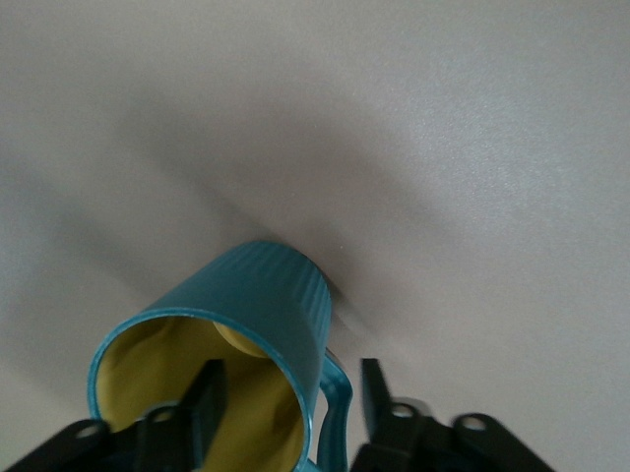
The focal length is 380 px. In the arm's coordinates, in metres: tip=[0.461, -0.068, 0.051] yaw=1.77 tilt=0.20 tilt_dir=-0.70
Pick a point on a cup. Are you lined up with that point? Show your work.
Cup: pixel (252, 310)
Going straight down, the gripper lands at: (310, 324)
Error right in the picture: about -0.007 m
Error up in the picture: about 0.043 m
Picture right, in the arm's axes = (cos(yaw), sin(yaw)) = (cos(1.77), sin(1.77)) = (-0.198, 0.980)
Picture up, in the arm's axes = (-sin(yaw), cos(yaw)) = (-0.980, -0.198)
Move = error right * picture right + error up * picture up = -0.007 * (-0.198, 0.980) + 0.043 * (-0.980, -0.198) = (-0.041, -0.015) m
Target = tip + move = (0.461, -0.068) + (-0.041, -0.015) = (0.420, -0.083) m
Length of the move = sqrt((-0.041)^2 + (-0.015)^2) = 0.044 m
Lined up (within 0.02 m)? 0.044 >= 0.02, so no
